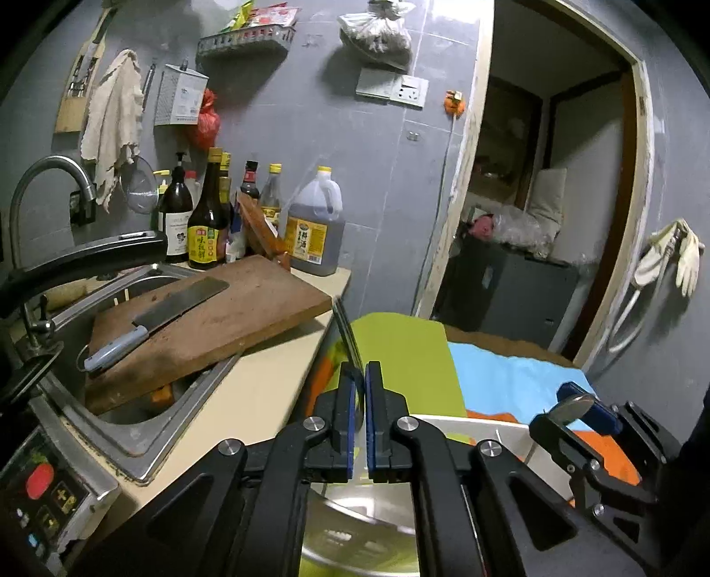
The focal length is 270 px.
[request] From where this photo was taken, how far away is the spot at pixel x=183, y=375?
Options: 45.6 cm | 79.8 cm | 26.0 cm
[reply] 26.0 cm
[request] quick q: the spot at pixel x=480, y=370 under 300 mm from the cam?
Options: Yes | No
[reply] No
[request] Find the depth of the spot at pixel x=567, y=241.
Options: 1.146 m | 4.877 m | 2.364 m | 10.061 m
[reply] 1.146 m
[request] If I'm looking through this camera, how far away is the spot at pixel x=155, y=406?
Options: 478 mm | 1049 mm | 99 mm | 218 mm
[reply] 218 mm
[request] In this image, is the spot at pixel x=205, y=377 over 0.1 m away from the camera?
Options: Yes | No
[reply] Yes
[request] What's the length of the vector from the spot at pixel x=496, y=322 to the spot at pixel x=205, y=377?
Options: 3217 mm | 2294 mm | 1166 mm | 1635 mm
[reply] 1166 mm
